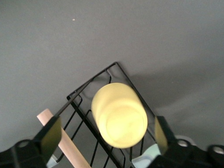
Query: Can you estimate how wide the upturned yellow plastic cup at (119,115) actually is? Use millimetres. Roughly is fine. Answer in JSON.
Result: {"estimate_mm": 63}
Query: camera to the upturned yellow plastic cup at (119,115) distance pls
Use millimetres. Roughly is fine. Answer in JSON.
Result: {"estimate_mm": 195}
